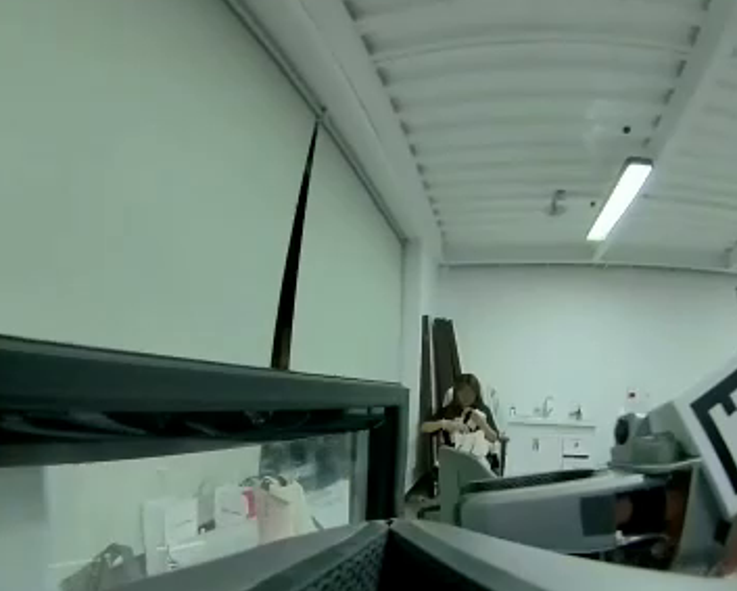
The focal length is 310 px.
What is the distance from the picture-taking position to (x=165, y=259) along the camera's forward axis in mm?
951

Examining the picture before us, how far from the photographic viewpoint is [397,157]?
2490 mm

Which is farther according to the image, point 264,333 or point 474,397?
point 474,397

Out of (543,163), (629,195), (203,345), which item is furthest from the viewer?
(543,163)

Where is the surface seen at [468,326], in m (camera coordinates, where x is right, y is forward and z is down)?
(1.285, 3.915, 0.376)

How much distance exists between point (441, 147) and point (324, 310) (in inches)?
66.79

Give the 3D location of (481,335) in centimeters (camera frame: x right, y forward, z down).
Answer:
(143.1, 383.0, 47.3)

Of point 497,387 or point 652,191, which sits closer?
point 652,191

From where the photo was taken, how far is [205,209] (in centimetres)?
111.9

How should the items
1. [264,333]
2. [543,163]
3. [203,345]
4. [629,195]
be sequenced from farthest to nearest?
1. [543,163]
2. [629,195]
3. [264,333]
4. [203,345]

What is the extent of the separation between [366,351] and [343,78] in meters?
1.86

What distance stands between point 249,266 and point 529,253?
3605 millimetres

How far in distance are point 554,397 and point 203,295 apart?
12.293ft

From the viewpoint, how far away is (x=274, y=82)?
1477 millimetres

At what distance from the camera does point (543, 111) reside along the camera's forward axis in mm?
1989

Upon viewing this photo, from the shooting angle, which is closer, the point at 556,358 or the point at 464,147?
the point at 464,147

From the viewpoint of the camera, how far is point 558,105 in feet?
6.24

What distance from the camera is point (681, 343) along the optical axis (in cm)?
283.9

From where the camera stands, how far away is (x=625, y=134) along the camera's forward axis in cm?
192.7

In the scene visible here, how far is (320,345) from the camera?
1.84 m

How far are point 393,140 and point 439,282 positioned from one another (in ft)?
7.38

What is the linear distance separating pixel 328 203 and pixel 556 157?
1.94m

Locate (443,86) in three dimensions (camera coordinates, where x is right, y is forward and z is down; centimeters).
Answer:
(47.4, 197.9, -142.1)
